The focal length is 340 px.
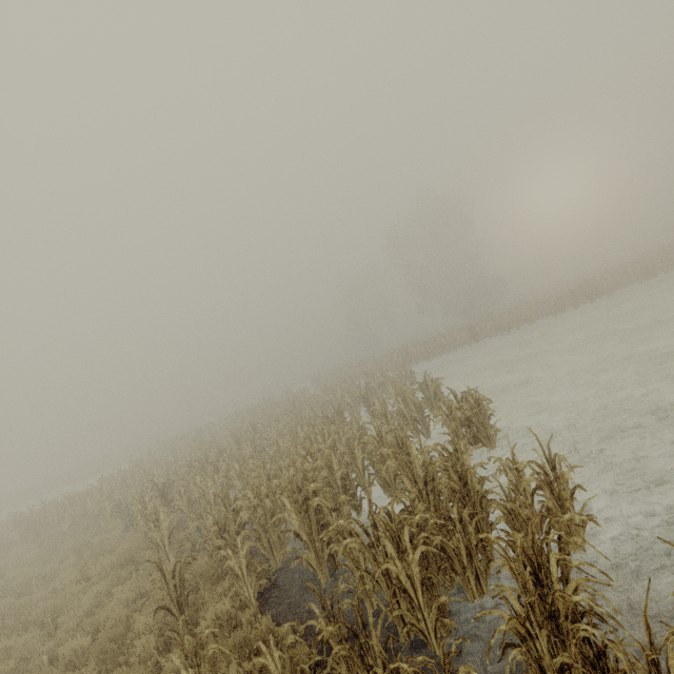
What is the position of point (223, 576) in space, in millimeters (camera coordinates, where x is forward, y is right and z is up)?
(7777, -2613, -5529)

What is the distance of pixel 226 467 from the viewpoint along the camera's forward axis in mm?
13180

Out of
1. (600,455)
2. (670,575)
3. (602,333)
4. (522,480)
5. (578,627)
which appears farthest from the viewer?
(602,333)

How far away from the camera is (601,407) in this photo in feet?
31.3

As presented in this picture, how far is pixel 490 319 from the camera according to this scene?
29.6 metres

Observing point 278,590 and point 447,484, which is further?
point 278,590

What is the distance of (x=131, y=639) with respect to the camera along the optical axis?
20.8 ft

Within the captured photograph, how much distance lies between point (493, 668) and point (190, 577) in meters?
6.31

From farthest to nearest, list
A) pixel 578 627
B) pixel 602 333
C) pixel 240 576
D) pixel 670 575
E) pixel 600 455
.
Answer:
pixel 602 333 → pixel 600 455 → pixel 240 576 → pixel 670 575 → pixel 578 627

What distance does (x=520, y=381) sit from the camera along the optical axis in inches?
573

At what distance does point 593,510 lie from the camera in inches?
226

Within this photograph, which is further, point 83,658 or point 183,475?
point 183,475

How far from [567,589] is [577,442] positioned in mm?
6326

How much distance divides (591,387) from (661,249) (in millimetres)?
32134

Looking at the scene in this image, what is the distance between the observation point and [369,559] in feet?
14.9

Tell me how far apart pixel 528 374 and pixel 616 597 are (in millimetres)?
12308

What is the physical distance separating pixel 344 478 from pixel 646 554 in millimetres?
5441

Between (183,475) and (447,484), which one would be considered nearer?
(447,484)

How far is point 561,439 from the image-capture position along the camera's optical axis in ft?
28.0

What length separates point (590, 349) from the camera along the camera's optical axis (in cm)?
1549
